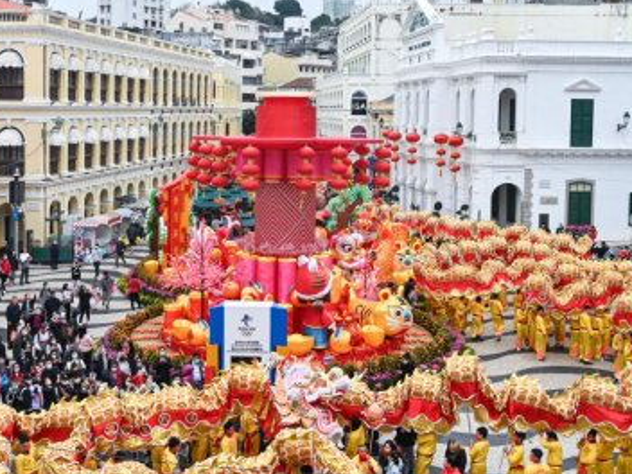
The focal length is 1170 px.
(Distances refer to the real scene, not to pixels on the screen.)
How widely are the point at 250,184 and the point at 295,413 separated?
1110 cm

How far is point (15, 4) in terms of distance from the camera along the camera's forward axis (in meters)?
54.2

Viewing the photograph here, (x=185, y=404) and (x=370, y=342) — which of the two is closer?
(x=185, y=404)

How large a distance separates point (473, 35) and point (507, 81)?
7.78 metres

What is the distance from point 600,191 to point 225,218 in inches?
638

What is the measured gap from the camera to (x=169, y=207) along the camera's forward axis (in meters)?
35.1

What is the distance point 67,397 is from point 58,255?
25.9 m

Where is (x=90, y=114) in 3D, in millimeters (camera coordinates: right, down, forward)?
(-10821, -5899, 56452)

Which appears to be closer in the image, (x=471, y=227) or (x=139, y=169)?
(x=471, y=227)

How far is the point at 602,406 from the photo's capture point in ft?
57.3

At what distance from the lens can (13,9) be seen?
5050 centimetres

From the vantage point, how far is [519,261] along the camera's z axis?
30.8 m

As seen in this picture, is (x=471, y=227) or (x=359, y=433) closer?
(x=359, y=433)

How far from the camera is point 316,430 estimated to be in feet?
57.1

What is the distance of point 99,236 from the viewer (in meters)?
50.0

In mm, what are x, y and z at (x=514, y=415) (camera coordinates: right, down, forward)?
(3019, 2720, 17847)

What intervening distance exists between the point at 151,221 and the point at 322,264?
17872 millimetres

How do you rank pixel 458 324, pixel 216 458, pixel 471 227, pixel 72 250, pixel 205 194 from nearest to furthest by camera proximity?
pixel 216 458, pixel 458 324, pixel 471 227, pixel 72 250, pixel 205 194

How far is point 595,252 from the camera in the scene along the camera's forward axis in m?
43.3

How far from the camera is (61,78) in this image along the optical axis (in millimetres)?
52174

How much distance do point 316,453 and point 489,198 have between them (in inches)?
1439

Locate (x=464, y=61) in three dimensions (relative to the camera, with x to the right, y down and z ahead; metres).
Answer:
(6.79, -8.02, 54.48)

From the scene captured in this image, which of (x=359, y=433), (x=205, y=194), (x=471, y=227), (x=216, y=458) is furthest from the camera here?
(x=205, y=194)
